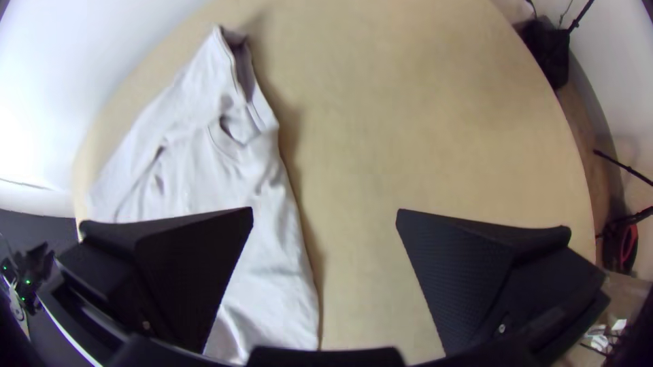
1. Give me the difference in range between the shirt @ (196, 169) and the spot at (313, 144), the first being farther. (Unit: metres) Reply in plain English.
The depth of the shirt @ (196, 169) minus the depth of the spot at (313, 144) comes out to 0.037 m.
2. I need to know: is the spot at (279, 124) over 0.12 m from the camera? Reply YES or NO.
YES
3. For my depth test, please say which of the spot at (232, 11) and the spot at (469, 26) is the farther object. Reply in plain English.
Comparing the spot at (469, 26) and the spot at (232, 11), the more distant object is the spot at (232, 11).
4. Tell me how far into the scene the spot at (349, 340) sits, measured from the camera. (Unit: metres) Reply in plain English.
The spot at (349, 340) sits 0.186 m from the camera.
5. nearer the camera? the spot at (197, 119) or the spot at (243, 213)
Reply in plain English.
Of the spot at (197, 119) and the spot at (243, 213), the shallower in depth is the spot at (243, 213).
